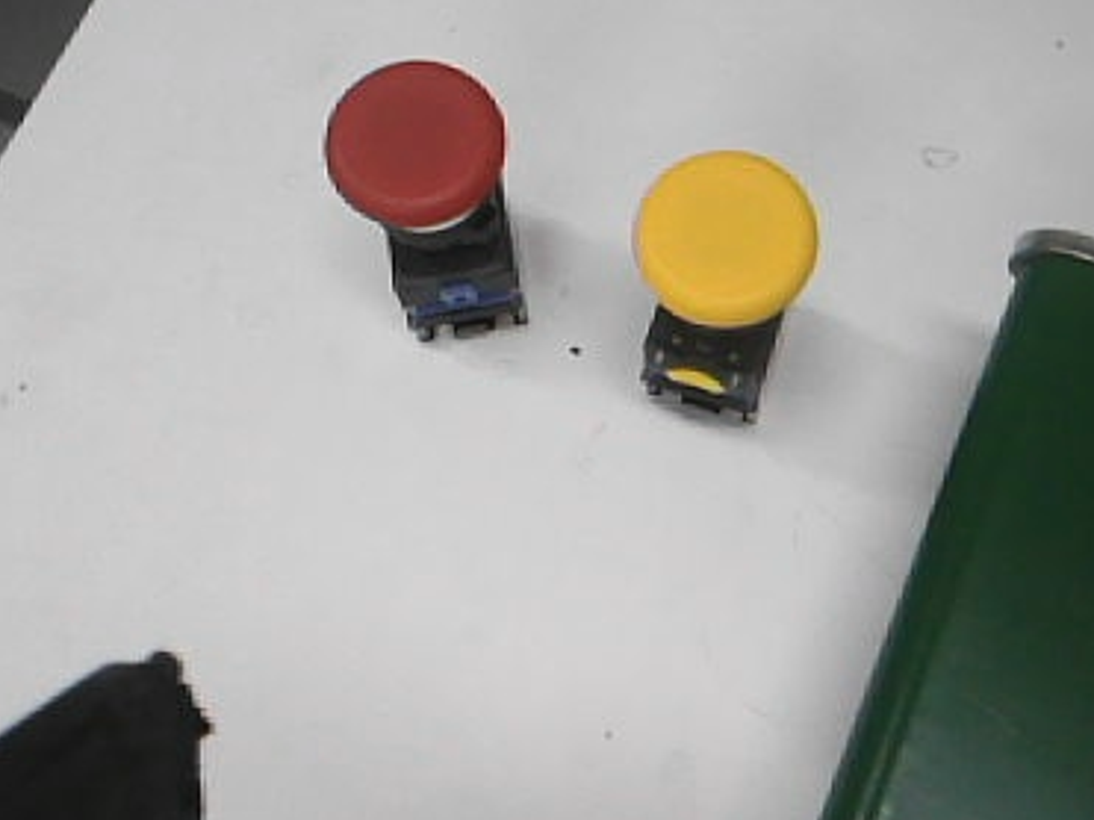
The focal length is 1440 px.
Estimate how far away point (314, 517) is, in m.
0.357
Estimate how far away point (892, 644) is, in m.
0.280
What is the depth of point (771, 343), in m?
0.330
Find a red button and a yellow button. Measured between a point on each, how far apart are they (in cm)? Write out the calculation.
Red button: pixel (417, 134), depth ≈ 30.4 cm
Yellow button: pixel (723, 222), depth ≈ 29.5 cm
Offset across the image ≈ 6.7 cm
Depth offset = 30.4 - 29.5 = 0.9 cm
Total distance = √(offset across the image² + depth offset²) = √(6.7² + 0.9²) = 6.8 cm
